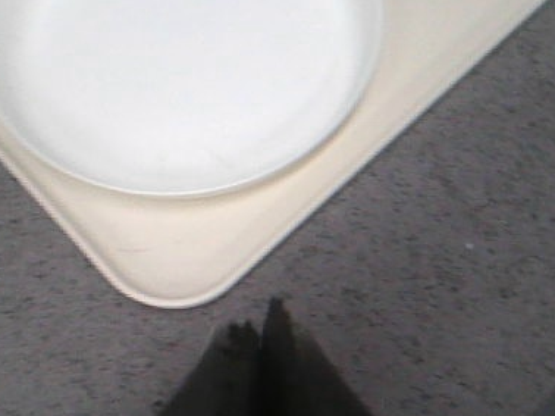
Is point (289, 409) nearer to the point the photo was taken from than point (288, 158)? Return a boolean. Answer: True
Can you estimate how far point (288, 158) is from point (289, 409)? Answer: Point (288, 158) lies at a distance from point (289, 409) of about 226mm.
What's the distance from my viewpoint to point (292, 155)? Answer: Point (292, 155) sits 309mm from the camera.
Report the depth value at point (270, 81). Answer: The depth of point (270, 81) is 333mm.
Depth estimate for point (458, 378), please. Answer: Point (458, 378) is at a depth of 273mm.
Can you measure point (270, 81) to point (173, 366)? Answer: The vector from point (270, 81) to point (173, 366) has a length of 136mm.
For this image, determine the depth of point (457, 237). Answer: Along the camera's viewing axis, point (457, 237) is 298mm out.
